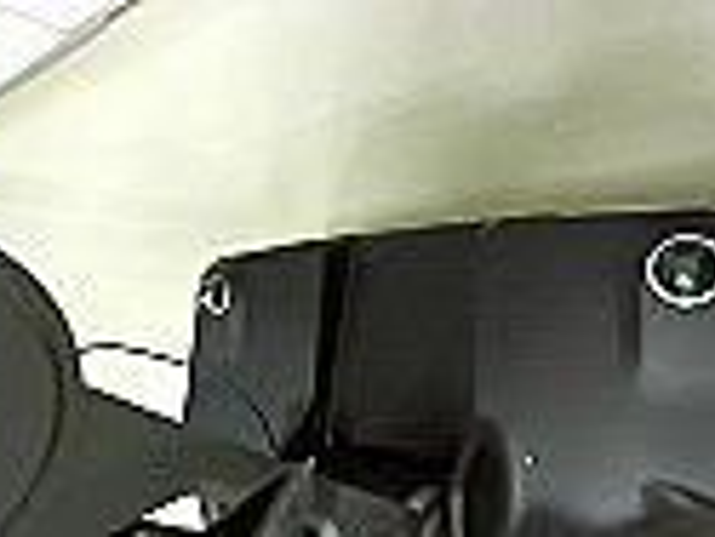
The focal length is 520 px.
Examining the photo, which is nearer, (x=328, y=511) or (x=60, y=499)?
(x=60, y=499)

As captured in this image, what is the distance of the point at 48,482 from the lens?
235 mm

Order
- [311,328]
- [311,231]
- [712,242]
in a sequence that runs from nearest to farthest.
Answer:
[712,242], [311,328], [311,231]

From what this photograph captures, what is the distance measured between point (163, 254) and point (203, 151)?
26.2 cm

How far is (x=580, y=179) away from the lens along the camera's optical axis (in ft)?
2.281

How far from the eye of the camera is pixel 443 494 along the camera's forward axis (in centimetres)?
42.5

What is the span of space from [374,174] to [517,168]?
253 millimetres

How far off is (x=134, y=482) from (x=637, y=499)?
13.80 inches

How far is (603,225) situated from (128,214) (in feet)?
3.973

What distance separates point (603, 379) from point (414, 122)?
0.572m

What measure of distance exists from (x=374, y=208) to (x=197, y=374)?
1.282 ft

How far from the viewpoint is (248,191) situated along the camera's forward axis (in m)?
1.082

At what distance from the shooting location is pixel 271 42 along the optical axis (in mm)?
1069

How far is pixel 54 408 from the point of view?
0.240 m

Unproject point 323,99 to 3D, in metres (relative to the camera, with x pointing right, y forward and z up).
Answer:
(-0.063, 0.976, 0.317)

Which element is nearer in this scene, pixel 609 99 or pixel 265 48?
pixel 609 99

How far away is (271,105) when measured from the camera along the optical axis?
1.057 m

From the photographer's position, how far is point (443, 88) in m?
0.829

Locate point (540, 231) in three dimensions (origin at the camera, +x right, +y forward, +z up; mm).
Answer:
(162, 448, 33)

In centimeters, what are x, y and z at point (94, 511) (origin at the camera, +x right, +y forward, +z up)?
(-12.3, 25.1, -11.4)

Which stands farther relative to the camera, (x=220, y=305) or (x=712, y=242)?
(x=220, y=305)

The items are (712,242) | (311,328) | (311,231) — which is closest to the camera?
(712,242)

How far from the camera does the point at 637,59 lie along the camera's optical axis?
0.664 metres
